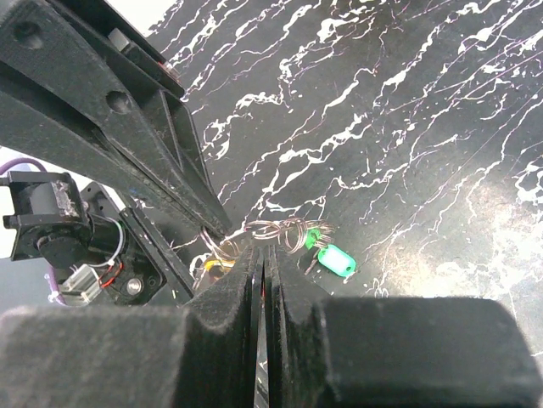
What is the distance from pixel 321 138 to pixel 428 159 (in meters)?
0.123

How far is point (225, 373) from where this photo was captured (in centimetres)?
5.6

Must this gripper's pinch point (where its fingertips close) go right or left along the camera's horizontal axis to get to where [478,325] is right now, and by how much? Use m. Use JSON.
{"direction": "right", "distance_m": 0.028}

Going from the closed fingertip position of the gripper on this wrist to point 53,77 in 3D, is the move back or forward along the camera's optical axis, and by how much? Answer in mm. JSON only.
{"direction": "back", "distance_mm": 37}

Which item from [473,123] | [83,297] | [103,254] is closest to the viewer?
[473,123]

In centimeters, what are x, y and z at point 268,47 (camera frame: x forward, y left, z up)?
(46.9, 0.5, 22.5)

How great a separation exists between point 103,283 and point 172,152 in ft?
1.106

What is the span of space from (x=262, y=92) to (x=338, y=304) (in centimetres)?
44.4

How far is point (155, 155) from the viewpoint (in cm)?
14.1

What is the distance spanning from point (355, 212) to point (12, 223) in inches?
13.07

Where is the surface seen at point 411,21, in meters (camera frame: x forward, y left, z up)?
(0.419, -0.177, 0.235)

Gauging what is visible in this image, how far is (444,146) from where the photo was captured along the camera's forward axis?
36.4cm

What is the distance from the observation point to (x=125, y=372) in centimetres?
3.0

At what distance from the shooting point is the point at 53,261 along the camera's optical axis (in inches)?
13.34

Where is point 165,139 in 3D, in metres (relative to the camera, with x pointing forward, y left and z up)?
(0.162, 0.052, 0.033)

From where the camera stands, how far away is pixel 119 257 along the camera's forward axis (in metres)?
0.422

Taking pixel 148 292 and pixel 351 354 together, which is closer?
pixel 351 354

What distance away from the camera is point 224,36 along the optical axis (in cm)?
49.8

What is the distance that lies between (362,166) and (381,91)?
0.328 ft

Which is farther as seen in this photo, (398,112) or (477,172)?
(398,112)

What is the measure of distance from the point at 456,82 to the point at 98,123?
0.392 metres

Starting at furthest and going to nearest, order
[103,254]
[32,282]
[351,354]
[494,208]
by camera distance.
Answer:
1. [32,282]
2. [103,254]
3. [494,208]
4. [351,354]

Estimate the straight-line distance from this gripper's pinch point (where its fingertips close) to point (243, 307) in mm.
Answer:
65

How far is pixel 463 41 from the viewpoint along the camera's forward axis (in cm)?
39.3

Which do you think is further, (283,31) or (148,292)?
(283,31)

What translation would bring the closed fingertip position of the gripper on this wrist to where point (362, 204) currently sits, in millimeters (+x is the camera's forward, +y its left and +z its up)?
(220, -108, 20)

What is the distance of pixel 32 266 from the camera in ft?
1.563
